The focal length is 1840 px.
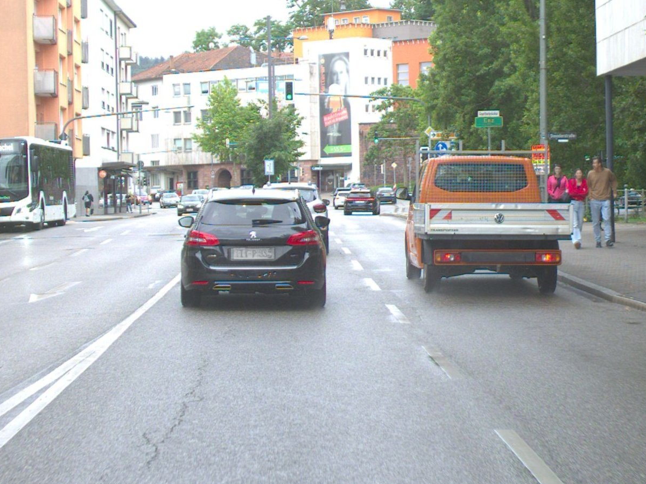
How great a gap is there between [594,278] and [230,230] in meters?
8.56

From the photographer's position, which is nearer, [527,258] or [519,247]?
[527,258]

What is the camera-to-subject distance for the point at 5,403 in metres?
13.3

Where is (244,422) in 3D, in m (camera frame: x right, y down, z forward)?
(-0.52, 1.18, 12.19)

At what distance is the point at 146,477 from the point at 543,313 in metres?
12.9

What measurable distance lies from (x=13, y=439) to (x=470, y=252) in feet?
45.9

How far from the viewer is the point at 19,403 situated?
13.4 metres

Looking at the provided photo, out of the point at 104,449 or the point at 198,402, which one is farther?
the point at 198,402

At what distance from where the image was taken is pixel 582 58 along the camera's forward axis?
55.7m

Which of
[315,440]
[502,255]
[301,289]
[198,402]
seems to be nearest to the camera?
[315,440]

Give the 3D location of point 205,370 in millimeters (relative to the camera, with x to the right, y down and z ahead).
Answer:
(-982, 1071, 15551)

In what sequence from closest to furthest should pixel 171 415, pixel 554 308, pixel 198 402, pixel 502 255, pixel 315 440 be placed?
pixel 315 440 → pixel 171 415 → pixel 198 402 → pixel 554 308 → pixel 502 255

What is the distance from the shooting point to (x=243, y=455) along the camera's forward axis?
10777 millimetres

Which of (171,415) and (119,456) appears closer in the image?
(119,456)

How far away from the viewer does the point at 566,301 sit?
24.6m

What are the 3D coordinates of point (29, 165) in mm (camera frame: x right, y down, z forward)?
(-9155, -2379, 57748)

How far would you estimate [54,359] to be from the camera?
54.4 feet

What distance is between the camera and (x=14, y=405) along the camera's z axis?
43.1 feet

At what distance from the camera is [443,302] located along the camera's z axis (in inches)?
958

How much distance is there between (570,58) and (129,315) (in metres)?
35.9

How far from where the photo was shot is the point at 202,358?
53.7 feet

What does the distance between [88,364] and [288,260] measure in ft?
18.9

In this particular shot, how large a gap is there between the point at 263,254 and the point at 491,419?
934 cm
